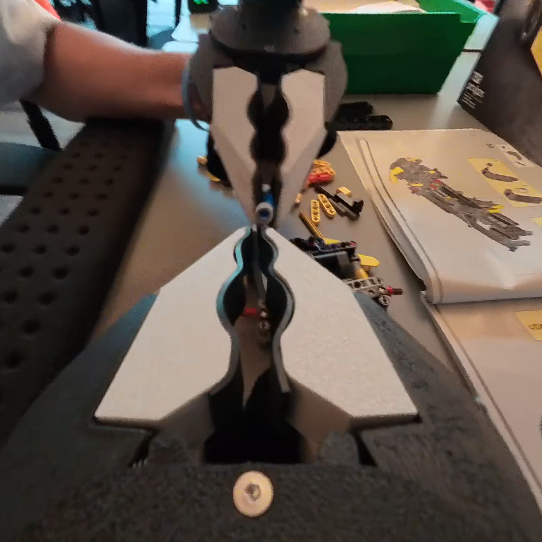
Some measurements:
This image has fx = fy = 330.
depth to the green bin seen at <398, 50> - 45 cm
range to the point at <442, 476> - 6 cm
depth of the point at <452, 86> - 53 cm
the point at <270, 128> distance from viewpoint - 21 cm
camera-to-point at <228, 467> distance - 5 cm
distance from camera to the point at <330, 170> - 35 cm
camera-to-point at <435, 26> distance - 43 cm
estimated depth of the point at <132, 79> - 33 cm
